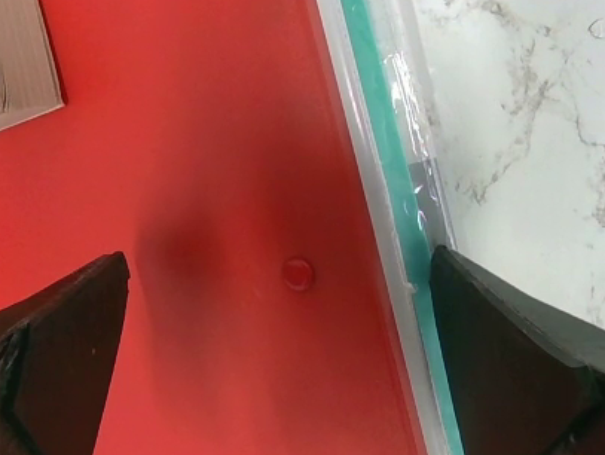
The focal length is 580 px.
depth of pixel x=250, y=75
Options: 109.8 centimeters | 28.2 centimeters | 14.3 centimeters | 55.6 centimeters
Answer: 14.3 centimeters
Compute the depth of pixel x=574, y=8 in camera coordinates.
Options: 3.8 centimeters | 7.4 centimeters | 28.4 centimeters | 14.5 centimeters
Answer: 14.5 centimeters
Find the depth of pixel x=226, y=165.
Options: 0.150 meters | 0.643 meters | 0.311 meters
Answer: 0.150 meters
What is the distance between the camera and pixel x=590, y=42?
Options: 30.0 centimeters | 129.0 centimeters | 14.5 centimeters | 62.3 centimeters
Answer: 14.5 centimeters
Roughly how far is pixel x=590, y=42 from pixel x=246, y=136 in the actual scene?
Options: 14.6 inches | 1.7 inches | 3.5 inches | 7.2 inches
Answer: 3.5 inches
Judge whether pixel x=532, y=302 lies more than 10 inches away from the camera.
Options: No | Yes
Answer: No
